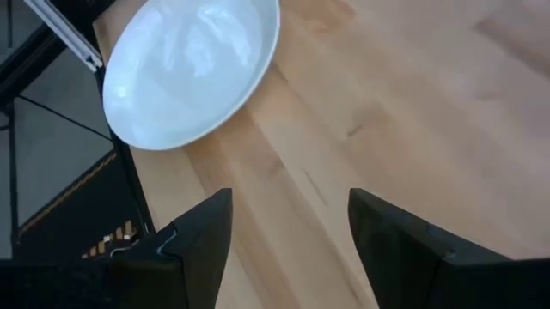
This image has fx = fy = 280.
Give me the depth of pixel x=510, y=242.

Close to 15.7 centimeters.

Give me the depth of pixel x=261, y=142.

Close to 24.7 centimeters.

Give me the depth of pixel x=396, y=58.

Close to 21.9 centimeters.

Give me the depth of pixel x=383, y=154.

Close to 20.0 centimeters.

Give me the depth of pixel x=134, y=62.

Close to 33.2 centimeters.

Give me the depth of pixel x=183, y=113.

Close to 29.7 centimeters.

